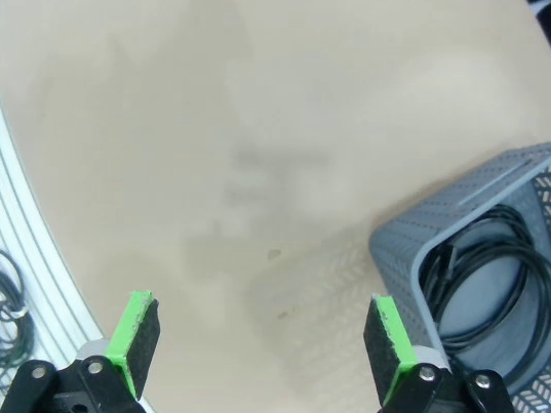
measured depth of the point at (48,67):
31.2 centimetres
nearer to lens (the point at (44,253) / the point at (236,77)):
the point at (236,77)
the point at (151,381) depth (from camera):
33.9 centimetres
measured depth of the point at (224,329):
33.8 centimetres
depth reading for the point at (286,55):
32.2 centimetres
